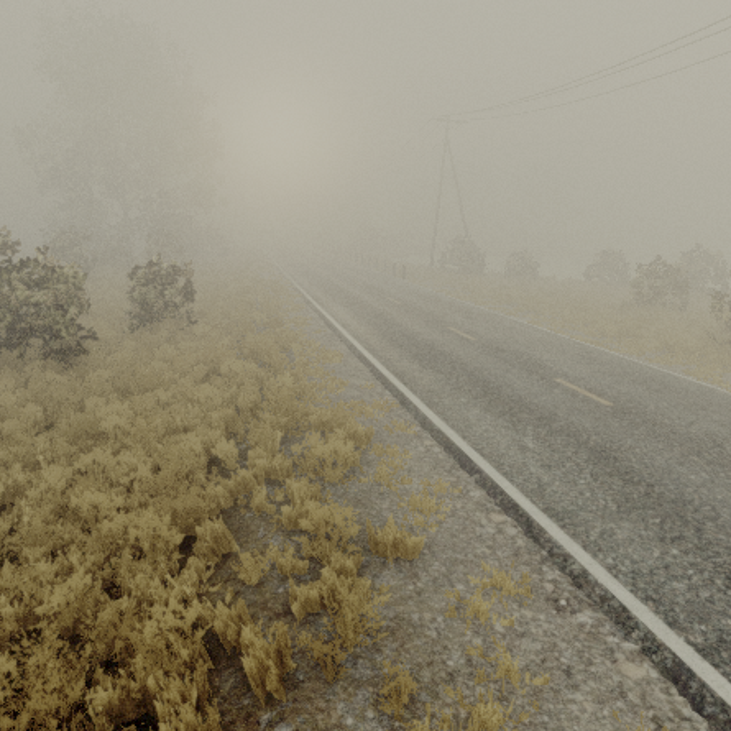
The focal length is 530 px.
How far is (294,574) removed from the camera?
5820 mm

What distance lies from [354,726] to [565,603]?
2.58 meters

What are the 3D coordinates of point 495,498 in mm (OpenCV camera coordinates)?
(1707, 1764, 7618)

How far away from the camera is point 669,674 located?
4965 mm

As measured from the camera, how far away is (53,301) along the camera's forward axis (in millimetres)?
11617

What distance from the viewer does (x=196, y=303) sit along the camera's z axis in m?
22.3

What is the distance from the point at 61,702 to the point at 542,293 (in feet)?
86.6

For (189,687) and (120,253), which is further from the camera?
(120,253)

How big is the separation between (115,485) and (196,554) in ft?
6.76

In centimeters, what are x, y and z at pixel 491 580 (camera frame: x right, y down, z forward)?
(127, 220, 589)

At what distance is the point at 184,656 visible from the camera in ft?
14.3

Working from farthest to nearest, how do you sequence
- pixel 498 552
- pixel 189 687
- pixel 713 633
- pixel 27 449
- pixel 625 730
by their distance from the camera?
pixel 27 449 → pixel 498 552 → pixel 713 633 → pixel 625 730 → pixel 189 687

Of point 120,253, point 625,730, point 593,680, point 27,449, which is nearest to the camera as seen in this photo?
point 625,730

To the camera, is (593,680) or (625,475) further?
(625,475)

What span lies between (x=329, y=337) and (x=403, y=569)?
11746 millimetres

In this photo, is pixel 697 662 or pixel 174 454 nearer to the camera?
pixel 697 662

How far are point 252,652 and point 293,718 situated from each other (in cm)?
54

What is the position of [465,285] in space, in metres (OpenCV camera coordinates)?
(5.58, -4.77, 30.80)

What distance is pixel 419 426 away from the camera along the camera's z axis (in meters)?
10.1

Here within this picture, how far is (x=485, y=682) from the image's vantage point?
15.6ft

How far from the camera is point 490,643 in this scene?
5165 mm

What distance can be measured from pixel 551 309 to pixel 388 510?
64.6ft
